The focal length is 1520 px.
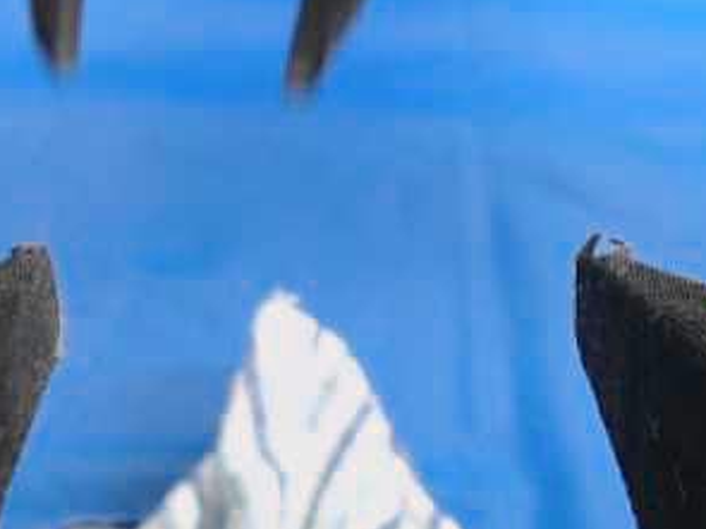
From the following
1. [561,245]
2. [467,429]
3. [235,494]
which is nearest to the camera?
[235,494]

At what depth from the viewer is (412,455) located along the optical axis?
19.77 inches

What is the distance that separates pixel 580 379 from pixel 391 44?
19.6 centimetres

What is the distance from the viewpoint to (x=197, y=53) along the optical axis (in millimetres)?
644

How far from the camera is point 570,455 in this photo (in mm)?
507

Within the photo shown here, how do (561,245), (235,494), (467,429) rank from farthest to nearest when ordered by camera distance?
(561,245)
(467,429)
(235,494)

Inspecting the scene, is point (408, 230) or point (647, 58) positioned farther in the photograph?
point (647, 58)

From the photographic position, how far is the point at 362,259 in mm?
565

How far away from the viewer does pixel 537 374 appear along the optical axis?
0.53m

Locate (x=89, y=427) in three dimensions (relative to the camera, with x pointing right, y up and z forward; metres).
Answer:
(-0.087, -0.054, 0.501)

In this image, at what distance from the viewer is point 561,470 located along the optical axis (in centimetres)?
50.3

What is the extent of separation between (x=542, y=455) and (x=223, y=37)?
0.816 feet

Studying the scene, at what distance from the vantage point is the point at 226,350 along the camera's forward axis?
0.53m

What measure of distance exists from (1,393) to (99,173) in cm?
44.9

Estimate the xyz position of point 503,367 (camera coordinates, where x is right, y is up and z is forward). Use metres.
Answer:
(0.052, -0.036, 0.532)

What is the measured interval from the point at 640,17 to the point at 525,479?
0.889 ft

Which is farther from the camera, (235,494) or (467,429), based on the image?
(467,429)

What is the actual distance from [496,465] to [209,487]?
0.378 feet

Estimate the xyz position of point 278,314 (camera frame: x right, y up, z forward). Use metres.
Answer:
(-0.023, -0.015, 0.468)

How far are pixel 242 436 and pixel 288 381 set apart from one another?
0.087ft

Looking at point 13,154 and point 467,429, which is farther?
point 13,154

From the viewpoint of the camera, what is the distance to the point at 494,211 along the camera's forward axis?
0.59 metres

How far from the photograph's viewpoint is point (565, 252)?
575mm
